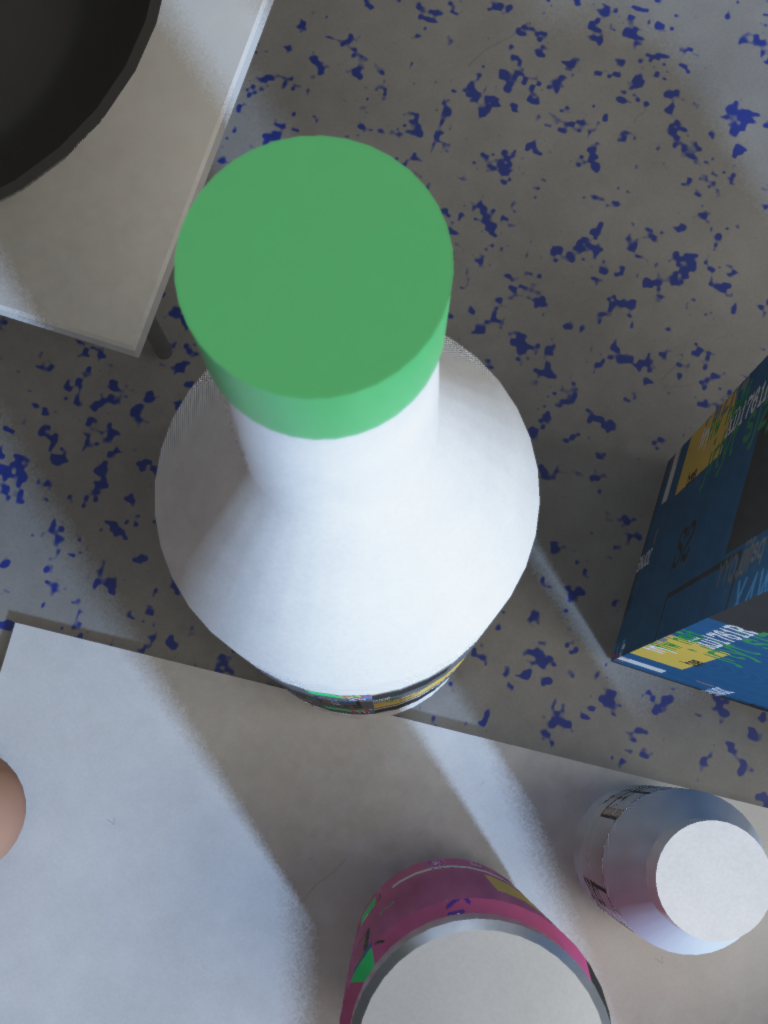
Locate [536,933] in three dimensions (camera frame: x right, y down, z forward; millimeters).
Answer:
(33, 90, 268)

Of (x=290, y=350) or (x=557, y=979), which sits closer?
(x=290, y=350)

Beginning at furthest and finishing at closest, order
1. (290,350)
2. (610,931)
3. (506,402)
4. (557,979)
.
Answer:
(610,931), (557,979), (506,402), (290,350)

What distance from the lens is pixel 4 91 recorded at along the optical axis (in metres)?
0.361

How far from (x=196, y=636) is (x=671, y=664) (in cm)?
15.9

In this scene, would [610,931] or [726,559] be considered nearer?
[726,559]

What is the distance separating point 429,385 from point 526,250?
1.030 feet

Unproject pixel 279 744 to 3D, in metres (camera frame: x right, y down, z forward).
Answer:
(-0.035, 0.078, 0.420)

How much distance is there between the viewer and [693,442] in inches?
15.74

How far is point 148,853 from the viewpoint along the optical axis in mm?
413

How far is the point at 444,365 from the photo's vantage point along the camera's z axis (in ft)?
0.710

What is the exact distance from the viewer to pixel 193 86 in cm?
36.6

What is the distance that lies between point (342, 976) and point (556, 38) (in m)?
0.346

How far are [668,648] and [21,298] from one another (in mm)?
210

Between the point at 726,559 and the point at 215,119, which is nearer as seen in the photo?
the point at 726,559

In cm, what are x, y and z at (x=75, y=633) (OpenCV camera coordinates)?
(-10.6, 4.2, 43.0)

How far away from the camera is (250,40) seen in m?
0.369

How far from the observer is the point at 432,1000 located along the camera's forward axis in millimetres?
264

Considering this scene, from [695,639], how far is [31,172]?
0.211 m

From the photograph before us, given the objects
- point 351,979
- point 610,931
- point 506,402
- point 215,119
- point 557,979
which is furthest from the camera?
point 610,931

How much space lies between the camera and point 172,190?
35.9 cm

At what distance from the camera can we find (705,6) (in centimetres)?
47.7

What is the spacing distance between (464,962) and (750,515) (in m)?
0.118
